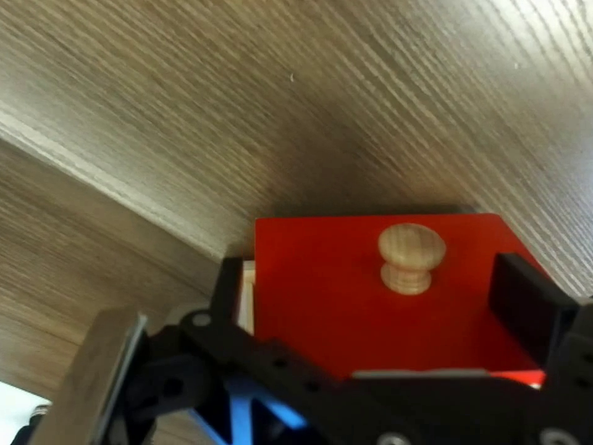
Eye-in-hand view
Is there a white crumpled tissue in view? No
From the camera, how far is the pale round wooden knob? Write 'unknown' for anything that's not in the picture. 16.6 centimetres
